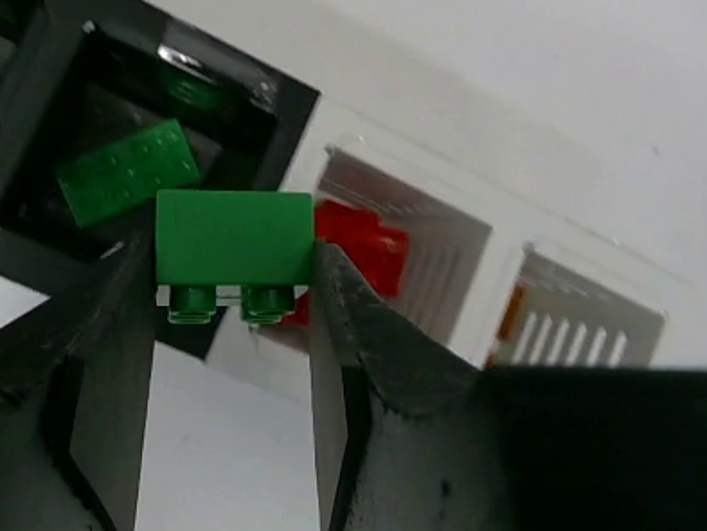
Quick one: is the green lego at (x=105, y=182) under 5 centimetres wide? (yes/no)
yes
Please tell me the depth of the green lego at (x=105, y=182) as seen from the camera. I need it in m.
0.335
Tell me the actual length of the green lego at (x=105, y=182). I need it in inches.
2.5
